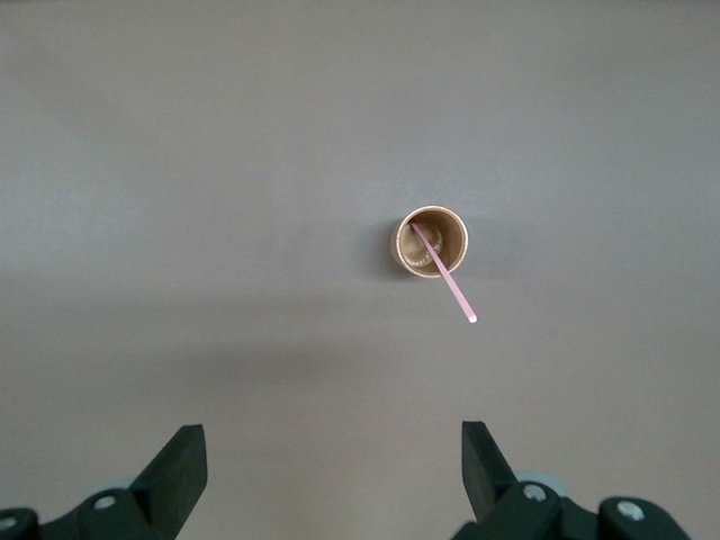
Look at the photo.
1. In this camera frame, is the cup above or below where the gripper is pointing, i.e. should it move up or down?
Up
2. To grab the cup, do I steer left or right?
Right
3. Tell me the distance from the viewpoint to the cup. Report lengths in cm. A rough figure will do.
56cm
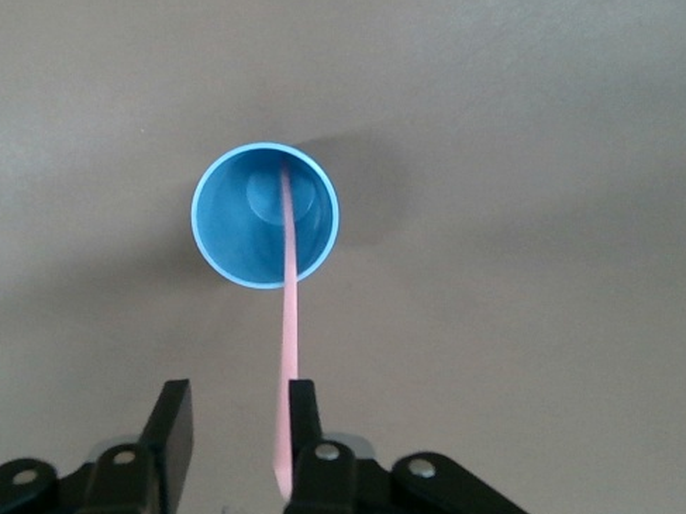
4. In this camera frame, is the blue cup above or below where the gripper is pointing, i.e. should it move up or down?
Up
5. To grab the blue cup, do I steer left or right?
Left
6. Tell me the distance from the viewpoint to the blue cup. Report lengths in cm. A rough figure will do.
37cm
